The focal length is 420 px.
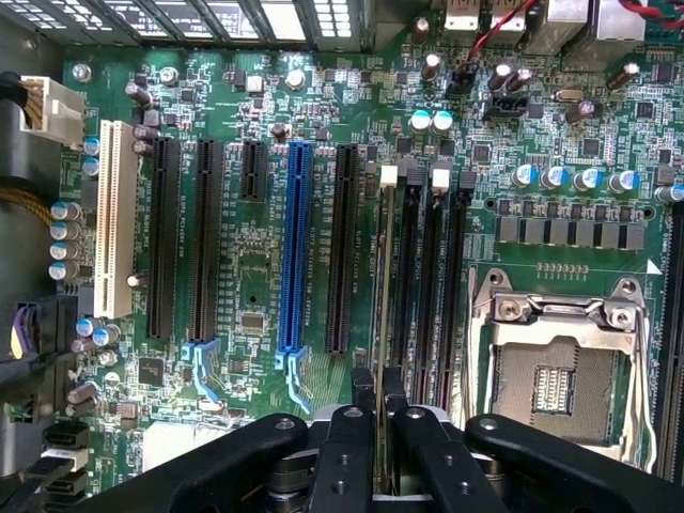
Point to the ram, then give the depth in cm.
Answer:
(382, 290), 18.6 cm

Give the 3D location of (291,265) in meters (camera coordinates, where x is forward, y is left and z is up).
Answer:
(0.181, 0.021, -0.002)

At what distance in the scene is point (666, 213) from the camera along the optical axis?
177 mm

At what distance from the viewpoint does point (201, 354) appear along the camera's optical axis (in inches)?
7.03

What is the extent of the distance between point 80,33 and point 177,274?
0.113 meters

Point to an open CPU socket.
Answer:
(550,369)

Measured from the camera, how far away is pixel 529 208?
18.1cm

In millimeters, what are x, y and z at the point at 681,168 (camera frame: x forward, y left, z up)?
(176, -144, 39)

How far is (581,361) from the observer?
180 millimetres

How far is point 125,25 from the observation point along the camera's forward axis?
0.570ft

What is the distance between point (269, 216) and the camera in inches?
7.49

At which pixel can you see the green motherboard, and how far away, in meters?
(247, 290), 0.192 meters

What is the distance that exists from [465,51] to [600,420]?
17.0cm

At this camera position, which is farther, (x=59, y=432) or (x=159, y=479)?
(x=59, y=432)

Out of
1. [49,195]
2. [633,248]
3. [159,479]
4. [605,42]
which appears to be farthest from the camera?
[49,195]

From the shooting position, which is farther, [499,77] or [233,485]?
[499,77]

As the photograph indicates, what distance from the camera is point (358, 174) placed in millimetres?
183

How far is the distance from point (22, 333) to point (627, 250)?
25.1 cm

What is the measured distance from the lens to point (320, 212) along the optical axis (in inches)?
7.41

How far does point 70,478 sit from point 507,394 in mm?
205
